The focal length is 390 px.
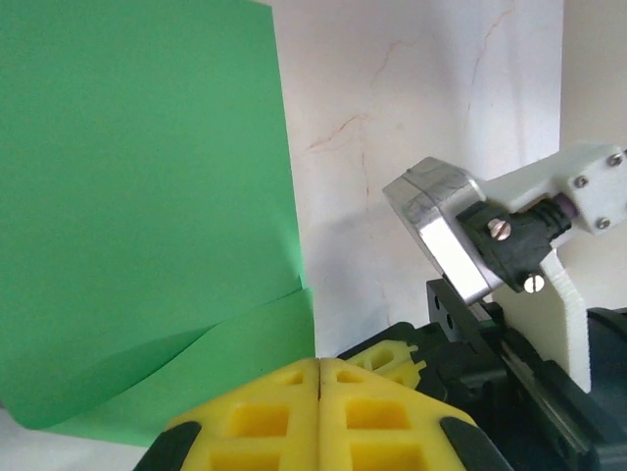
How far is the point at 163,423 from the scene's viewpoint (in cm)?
11.8

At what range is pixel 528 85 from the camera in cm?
38.2

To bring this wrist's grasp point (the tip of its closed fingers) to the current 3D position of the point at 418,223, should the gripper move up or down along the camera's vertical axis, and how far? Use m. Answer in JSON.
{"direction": "up", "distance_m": 0.038}

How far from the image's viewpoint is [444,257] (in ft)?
0.37

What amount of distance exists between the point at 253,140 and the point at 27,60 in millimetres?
66

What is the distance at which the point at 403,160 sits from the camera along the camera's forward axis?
21.2 cm

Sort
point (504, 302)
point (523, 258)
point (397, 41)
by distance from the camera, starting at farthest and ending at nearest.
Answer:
point (397, 41)
point (504, 302)
point (523, 258)

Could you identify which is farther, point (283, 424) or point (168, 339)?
point (168, 339)

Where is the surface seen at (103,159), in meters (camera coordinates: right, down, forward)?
(-0.055, -0.020, 0.100)

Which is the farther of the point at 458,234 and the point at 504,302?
the point at 504,302

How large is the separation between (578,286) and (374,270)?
547mm

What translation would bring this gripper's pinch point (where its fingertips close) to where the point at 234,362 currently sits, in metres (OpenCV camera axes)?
(-0.030, 0.010, 0.042)

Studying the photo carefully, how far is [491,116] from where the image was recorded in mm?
309

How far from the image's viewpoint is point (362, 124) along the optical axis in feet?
0.60

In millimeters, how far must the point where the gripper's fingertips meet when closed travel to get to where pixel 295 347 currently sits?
65

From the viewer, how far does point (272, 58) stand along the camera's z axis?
0.457ft

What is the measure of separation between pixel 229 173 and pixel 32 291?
6.5 centimetres

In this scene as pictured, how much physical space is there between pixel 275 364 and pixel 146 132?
9.5cm

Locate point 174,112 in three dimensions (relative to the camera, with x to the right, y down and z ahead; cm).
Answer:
(-4.1, -3.6, 11.4)

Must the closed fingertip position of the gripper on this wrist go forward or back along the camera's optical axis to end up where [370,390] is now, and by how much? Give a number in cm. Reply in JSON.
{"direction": "back", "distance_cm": 1.9}

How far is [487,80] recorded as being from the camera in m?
0.30

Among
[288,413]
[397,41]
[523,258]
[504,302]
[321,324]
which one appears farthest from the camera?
[397,41]

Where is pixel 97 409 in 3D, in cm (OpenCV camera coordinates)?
(-5.9, 4.7, 10.3)

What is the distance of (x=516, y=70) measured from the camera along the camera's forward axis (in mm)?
350

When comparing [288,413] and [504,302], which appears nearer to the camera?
[288,413]

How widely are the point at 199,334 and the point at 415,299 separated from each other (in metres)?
0.15

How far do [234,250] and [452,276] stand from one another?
0.234 feet
